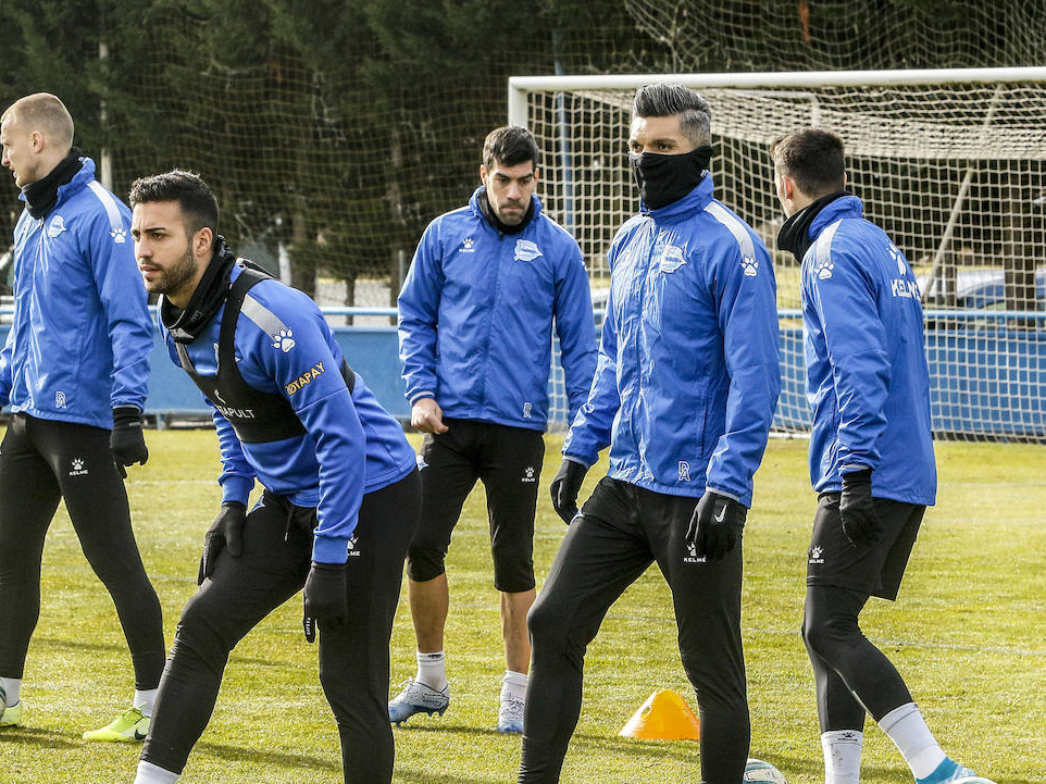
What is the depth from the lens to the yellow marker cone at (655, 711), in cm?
1521.1
